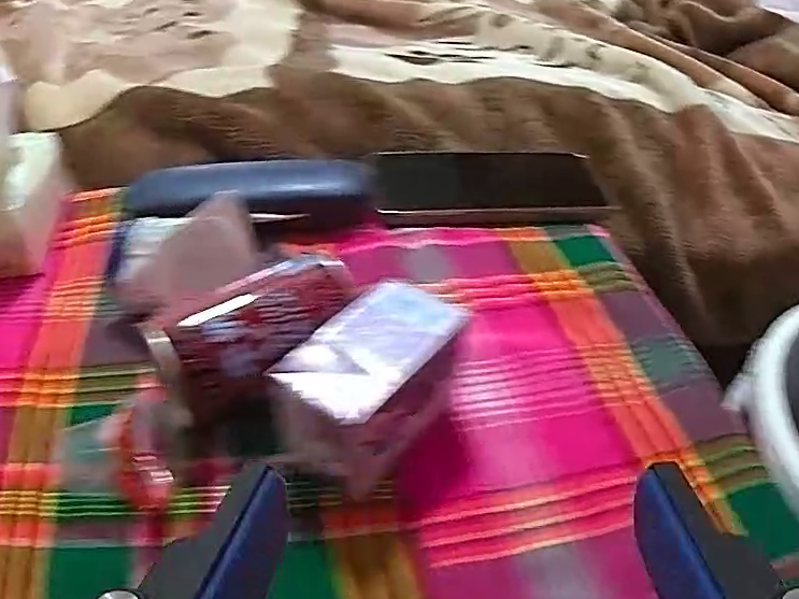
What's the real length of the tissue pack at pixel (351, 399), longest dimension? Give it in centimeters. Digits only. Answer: 8.1
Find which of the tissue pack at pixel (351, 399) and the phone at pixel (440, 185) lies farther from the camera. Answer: phone
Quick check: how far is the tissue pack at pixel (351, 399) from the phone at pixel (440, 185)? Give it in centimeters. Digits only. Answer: 23.2
